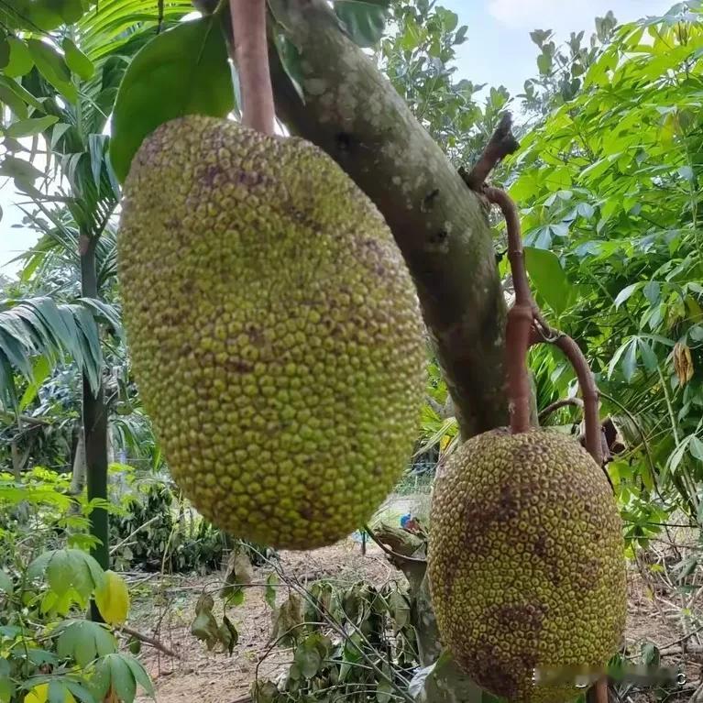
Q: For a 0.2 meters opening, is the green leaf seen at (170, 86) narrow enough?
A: yes
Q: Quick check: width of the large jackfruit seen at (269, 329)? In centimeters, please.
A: 25 centimeters
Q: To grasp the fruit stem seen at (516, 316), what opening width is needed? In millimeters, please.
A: 29 millimeters
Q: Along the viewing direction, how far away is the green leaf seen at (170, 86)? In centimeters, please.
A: 106 centimeters
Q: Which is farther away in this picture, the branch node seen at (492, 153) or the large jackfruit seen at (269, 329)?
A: the branch node
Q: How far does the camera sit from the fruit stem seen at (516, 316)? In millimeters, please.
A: 1262 millimeters
